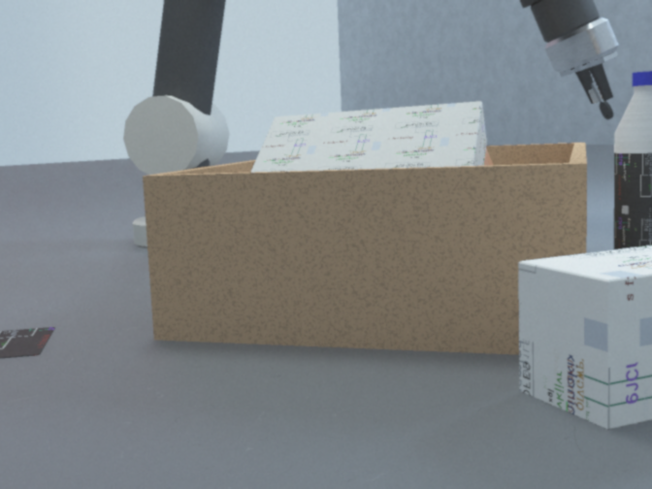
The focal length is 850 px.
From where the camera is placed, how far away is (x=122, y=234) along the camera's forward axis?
1.280m

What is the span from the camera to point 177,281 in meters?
0.605

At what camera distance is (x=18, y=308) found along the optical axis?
2.471ft

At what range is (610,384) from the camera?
406 millimetres

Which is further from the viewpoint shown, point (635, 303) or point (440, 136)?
point (440, 136)

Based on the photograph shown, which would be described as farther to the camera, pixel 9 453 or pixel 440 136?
pixel 440 136

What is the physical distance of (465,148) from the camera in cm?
60.2

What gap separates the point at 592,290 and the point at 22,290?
609mm

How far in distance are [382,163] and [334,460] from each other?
27.8cm

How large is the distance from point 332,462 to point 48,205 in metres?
1.648

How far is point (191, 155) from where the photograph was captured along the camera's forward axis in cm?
107.6

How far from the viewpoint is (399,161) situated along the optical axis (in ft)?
1.996

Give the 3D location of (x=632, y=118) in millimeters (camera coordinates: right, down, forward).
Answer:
(286, -118, 804)

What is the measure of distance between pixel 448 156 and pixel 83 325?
1.037ft

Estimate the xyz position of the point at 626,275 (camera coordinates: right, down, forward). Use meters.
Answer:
(0.143, 0.015, 0.409)

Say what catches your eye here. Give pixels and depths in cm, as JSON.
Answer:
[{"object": "box", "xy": [629, 332], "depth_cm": 40.7}, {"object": "bottle", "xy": [648, 168], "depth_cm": 79.5}, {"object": "card", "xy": [9, 343], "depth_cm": 61.9}]

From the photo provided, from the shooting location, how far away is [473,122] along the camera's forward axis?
624mm

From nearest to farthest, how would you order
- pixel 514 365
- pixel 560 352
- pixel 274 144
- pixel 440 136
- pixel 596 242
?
pixel 560 352, pixel 514 365, pixel 440 136, pixel 274 144, pixel 596 242
